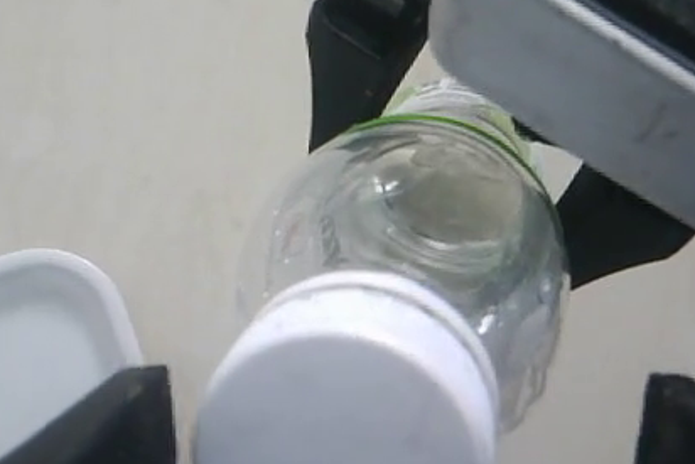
Input: Is the gap between the fingertips and the white bottle cap at (346, 454) smaller than 1cm?
Output: No.
